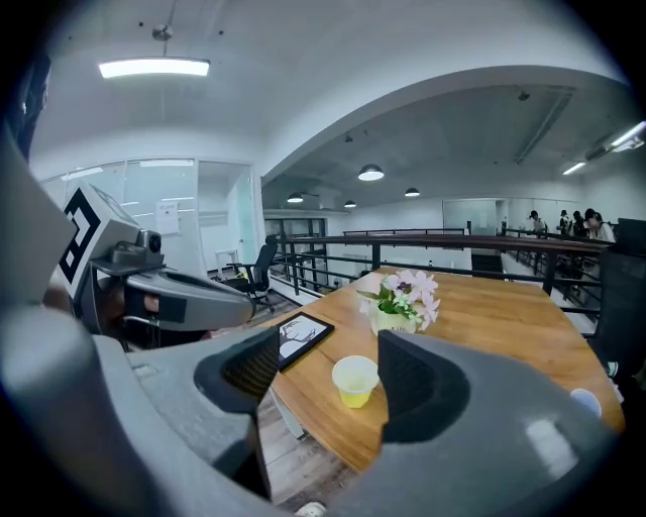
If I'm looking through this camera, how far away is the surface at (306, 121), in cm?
It's about 153.5cm away.
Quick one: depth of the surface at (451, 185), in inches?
Estimated at 156.1in.
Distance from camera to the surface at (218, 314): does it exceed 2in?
yes
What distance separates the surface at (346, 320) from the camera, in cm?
That's 48.4cm.
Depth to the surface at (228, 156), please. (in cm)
It's about 202.5cm away.
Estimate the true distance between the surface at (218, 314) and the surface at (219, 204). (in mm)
Around 4868mm, point to point.
